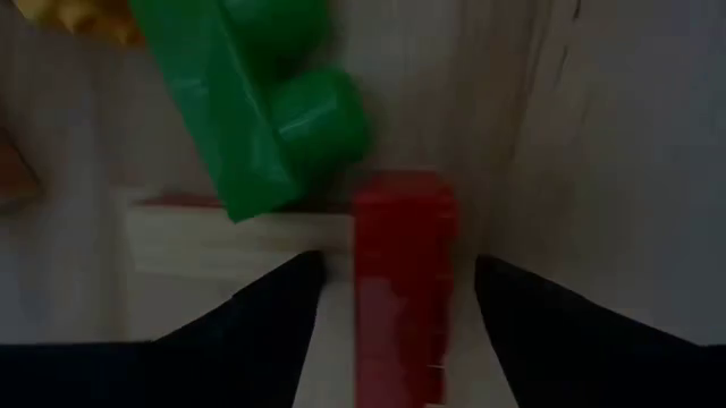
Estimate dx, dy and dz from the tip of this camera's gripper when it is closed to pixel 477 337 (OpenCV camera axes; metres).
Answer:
(0.025, 0.024, 0.007)

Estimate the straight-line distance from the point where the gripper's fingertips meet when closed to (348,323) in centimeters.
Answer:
2.4

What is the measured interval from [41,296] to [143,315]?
4.4 cm

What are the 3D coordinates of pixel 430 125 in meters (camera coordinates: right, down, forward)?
(0.018, -0.022, 0.101)

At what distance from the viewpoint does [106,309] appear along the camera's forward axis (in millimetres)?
138

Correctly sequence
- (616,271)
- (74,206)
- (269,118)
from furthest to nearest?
(74,206) > (616,271) > (269,118)

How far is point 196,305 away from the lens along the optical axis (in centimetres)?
13.1

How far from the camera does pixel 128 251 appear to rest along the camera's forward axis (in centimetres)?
12.9

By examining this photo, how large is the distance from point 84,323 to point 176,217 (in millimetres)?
75

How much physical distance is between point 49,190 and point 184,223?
0.199 feet

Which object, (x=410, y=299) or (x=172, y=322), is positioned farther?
(x=172, y=322)

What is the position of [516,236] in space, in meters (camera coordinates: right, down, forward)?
(0.043, 0.009, 0.106)

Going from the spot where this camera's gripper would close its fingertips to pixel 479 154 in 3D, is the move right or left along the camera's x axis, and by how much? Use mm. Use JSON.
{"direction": "right", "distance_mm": 21}

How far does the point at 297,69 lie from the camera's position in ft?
0.32

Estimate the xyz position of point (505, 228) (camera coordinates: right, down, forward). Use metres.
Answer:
(0.040, 0.007, 0.106)

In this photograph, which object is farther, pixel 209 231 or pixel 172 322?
pixel 172 322

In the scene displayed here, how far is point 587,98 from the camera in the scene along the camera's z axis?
94 mm

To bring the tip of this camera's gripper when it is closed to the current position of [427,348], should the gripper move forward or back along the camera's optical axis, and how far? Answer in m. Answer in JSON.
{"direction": "back", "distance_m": 0.025}

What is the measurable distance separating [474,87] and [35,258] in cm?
16.6

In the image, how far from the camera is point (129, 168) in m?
0.12

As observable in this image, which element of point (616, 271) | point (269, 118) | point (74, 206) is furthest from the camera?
point (74, 206)

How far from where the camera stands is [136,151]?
11.8 centimetres

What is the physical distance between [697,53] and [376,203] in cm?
8.6

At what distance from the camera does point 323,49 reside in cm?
9.9

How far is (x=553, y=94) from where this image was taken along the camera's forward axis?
3.72 inches

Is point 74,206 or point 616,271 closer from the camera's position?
point 616,271

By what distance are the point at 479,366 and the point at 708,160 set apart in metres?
0.09
